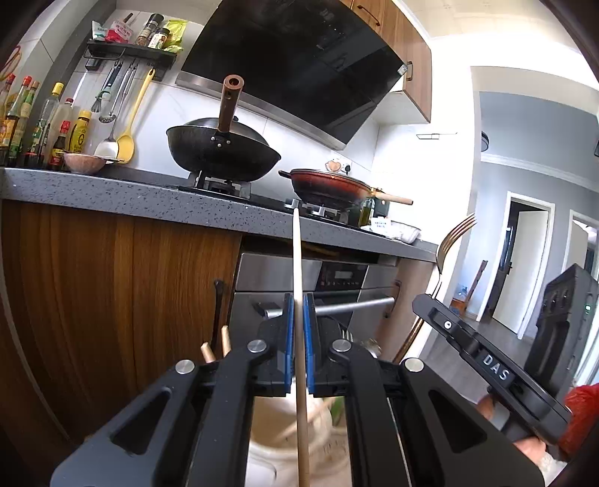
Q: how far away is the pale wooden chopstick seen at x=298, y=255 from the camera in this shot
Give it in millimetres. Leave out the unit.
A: 149
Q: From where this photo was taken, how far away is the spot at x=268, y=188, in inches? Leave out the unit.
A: 40.3
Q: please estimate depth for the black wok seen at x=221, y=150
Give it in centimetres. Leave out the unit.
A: 49.3
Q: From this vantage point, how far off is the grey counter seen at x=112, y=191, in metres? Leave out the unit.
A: 0.225
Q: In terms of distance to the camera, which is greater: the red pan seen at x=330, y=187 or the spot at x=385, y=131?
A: spot at x=385, y=131
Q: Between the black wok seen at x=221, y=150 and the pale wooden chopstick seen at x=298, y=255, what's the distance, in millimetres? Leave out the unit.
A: 452
